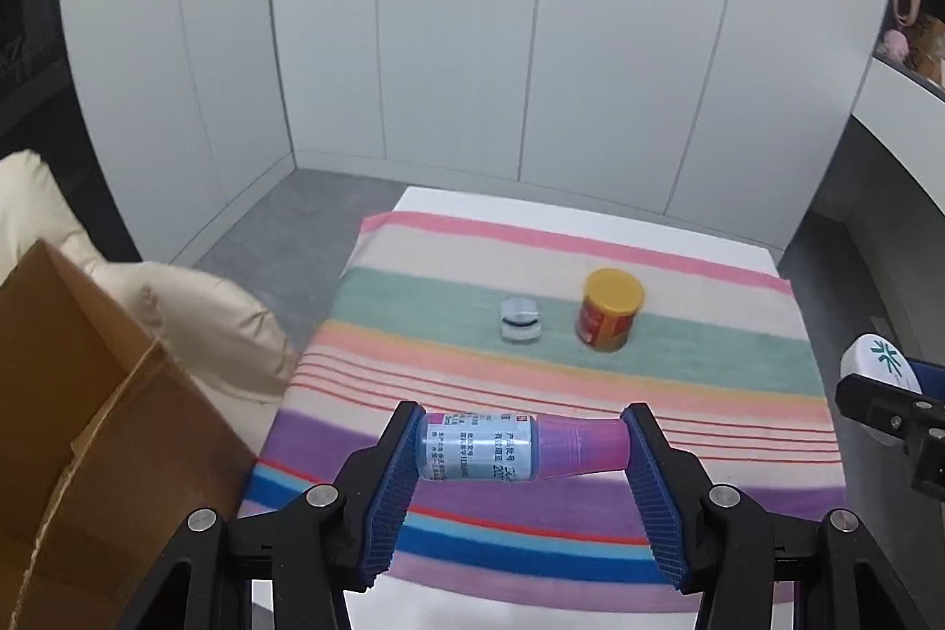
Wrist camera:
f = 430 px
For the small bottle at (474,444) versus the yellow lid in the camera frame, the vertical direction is down.
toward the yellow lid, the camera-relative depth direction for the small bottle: farther
